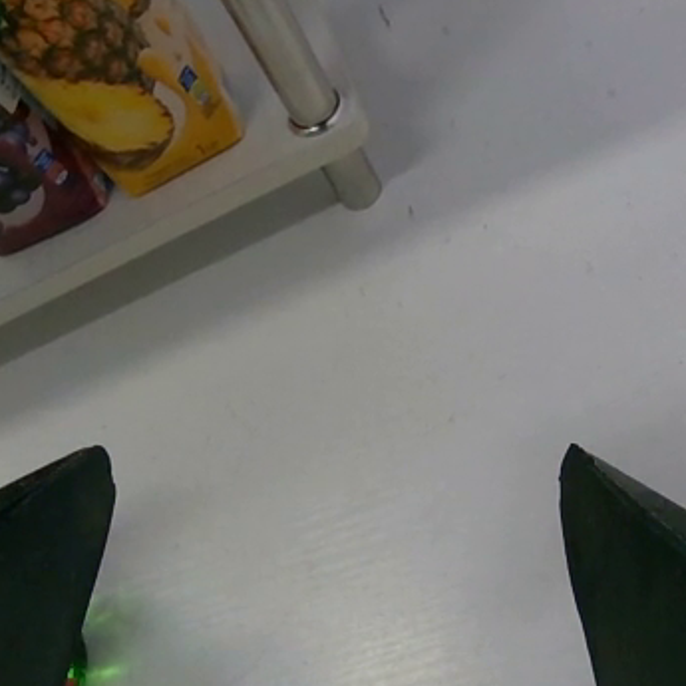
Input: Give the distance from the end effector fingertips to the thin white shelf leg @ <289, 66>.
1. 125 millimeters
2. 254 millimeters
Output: 2
